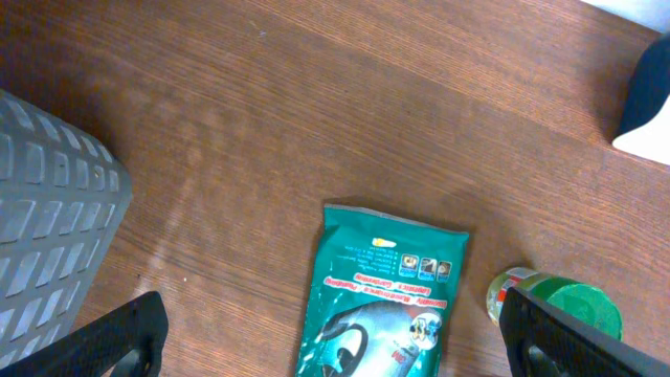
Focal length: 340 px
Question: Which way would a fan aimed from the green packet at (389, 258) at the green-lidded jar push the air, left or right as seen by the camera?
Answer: right

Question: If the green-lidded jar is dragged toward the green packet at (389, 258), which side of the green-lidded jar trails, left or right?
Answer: right

